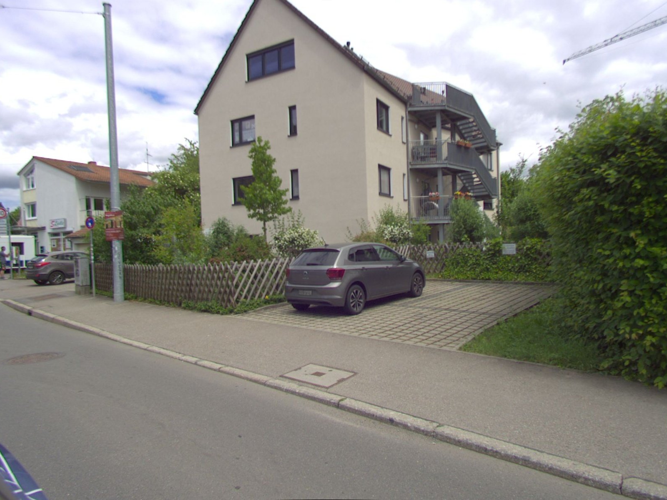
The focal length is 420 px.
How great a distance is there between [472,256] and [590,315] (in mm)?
7722

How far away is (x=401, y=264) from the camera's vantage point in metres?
9.80

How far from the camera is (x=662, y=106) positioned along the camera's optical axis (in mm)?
3802

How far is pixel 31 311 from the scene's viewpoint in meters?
12.0

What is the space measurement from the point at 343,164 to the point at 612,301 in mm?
13494

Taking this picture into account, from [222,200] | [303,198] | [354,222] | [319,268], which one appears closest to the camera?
[319,268]

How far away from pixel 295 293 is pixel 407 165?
14121 mm

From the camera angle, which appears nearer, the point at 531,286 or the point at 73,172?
the point at 531,286

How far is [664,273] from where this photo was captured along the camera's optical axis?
3884mm

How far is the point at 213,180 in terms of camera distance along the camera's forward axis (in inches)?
826

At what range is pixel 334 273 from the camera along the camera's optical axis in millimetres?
8195

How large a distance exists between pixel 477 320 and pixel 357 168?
1060 centimetres

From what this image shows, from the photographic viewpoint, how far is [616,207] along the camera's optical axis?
4.24m

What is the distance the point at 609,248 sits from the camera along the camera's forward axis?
14.2 feet

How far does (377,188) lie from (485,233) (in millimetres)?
5677

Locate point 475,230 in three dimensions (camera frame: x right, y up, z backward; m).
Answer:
(4.69, 0.63, -13.77)

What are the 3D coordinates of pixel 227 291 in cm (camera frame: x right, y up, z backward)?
(-234, -90, -919)

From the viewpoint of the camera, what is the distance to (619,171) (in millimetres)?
4079

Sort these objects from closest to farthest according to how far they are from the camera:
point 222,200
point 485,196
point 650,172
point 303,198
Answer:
point 650,172 → point 303,198 → point 222,200 → point 485,196

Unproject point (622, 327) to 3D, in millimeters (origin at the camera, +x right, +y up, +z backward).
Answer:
(3104, -809, -4503)

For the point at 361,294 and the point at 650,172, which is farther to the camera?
the point at 361,294

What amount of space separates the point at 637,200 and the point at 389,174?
15374mm

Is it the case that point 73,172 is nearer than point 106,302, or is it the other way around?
point 106,302
